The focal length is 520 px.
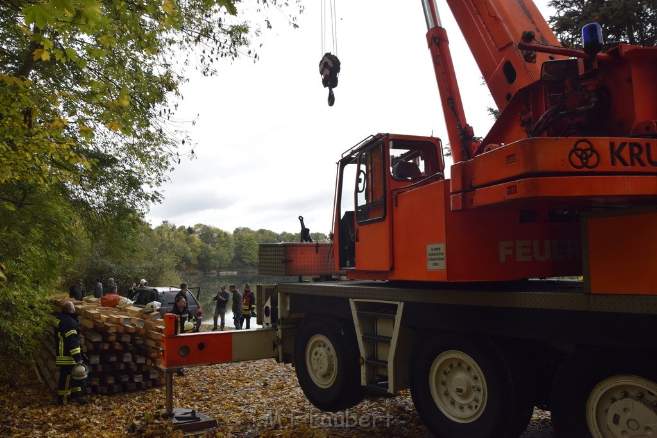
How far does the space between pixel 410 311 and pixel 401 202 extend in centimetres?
115

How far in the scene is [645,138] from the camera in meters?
3.73

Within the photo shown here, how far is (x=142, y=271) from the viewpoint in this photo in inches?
1252

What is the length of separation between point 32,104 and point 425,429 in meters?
6.41

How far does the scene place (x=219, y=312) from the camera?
1902 centimetres

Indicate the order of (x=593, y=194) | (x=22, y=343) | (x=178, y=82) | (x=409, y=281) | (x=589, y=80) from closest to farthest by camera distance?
(x=593, y=194) → (x=589, y=80) → (x=409, y=281) → (x=22, y=343) → (x=178, y=82)

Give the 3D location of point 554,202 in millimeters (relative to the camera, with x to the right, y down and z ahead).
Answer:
(1704, -126, 3938)

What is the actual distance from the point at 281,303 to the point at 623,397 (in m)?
4.87

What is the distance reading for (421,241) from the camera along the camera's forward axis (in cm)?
517

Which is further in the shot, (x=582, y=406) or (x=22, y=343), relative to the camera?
(x=22, y=343)

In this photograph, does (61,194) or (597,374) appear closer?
(597,374)

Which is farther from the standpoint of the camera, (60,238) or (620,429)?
(60,238)

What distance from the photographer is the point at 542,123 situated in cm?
438

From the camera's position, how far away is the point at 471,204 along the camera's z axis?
4.33 metres

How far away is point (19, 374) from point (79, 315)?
4.70ft

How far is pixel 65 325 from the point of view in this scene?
8.52m

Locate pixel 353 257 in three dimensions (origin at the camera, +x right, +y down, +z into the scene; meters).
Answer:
(0.33, 0.51, 6.86)

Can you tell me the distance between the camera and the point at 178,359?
21.3 feet

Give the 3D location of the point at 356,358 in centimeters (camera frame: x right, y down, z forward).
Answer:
(33, 166, 620)

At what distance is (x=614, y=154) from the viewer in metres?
3.59

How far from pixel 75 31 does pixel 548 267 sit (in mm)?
9343

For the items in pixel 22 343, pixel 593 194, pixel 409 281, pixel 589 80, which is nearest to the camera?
pixel 593 194

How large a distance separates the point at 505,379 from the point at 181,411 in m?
4.19
